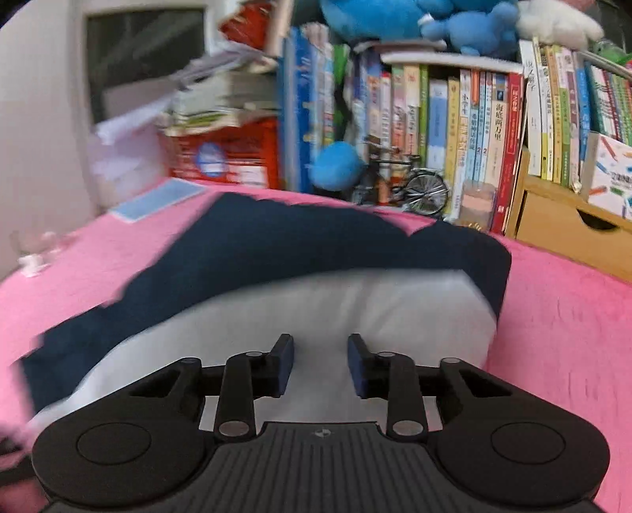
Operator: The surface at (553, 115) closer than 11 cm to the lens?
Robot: no
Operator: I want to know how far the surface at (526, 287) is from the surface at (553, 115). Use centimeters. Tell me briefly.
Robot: Looks like 26.0 cm.
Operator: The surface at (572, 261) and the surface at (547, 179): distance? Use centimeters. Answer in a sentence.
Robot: The distance is about 12.6 cm.
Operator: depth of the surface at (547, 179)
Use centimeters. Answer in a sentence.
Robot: It's about 31.8 cm away.
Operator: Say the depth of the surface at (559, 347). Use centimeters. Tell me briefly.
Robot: Close to 18.6 cm.
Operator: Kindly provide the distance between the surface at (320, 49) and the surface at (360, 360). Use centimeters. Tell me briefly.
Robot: About 45.3 cm, straight-line.
